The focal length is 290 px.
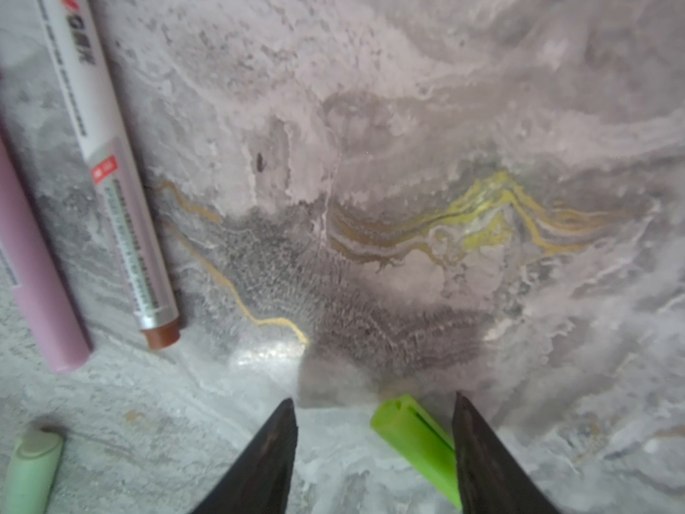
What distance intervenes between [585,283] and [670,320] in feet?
0.087

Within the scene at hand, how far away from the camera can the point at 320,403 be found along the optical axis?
0.103m

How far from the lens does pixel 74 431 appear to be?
0.130 m

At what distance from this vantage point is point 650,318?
7.4 cm

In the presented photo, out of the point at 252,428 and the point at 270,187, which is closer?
the point at 270,187

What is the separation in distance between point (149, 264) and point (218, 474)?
85mm

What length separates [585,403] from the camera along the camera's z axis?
84mm

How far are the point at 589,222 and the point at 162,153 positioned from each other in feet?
0.399

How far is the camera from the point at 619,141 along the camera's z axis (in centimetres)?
6.5

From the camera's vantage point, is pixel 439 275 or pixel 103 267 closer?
pixel 439 275

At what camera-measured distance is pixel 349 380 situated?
98mm

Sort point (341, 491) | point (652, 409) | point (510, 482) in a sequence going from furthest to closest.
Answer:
point (341, 491), point (652, 409), point (510, 482)

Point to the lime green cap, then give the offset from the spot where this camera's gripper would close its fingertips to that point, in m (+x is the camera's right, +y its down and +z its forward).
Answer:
(416,440), offset (0.014, 0.005, -0.006)

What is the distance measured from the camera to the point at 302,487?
116 millimetres

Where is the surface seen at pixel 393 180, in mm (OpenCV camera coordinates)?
(14, -20, 78)

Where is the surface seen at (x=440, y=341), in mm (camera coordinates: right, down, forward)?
(31, 25, 88)

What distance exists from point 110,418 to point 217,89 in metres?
0.124

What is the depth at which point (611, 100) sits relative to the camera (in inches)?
2.47
